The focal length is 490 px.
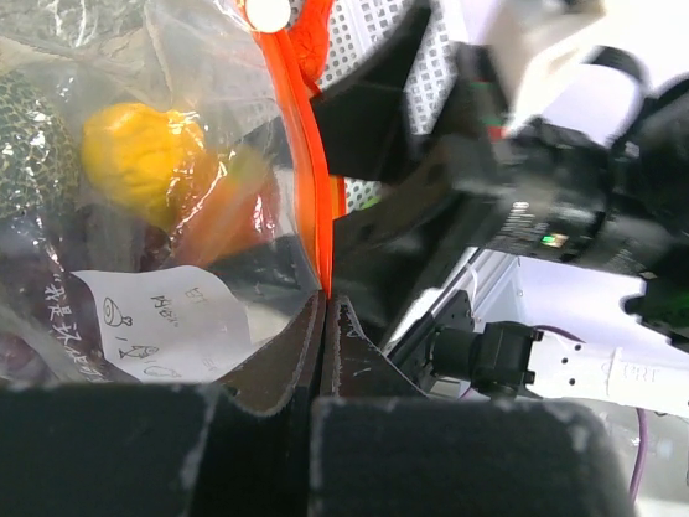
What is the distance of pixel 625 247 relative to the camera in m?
0.203

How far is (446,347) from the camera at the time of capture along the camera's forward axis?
607 mm

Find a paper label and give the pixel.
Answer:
(166,315)

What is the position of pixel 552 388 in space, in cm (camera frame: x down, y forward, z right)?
(13.7, 50.7, 21.8)

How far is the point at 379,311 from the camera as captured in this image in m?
0.196

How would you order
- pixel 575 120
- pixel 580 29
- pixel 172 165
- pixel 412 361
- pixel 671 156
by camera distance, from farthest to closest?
pixel 575 120 → pixel 412 361 → pixel 172 165 → pixel 671 156 → pixel 580 29

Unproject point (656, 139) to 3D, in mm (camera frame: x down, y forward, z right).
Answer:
(-44, 176, 116)

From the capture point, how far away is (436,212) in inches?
5.92

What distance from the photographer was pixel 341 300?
13.6 cm

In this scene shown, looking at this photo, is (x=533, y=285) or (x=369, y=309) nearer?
(x=369, y=309)

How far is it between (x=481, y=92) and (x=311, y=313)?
10.4 centimetres

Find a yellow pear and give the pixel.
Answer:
(141,156)

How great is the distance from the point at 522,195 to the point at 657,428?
31.17 inches

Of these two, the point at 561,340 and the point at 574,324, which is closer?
the point at 561,340

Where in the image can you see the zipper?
(309, 156)

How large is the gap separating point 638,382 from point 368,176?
0.373 metres

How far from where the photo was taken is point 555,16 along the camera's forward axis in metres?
0.150

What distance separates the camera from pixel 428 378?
621mm

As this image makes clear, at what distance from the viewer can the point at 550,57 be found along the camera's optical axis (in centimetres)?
15.4

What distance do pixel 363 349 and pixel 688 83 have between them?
160mm
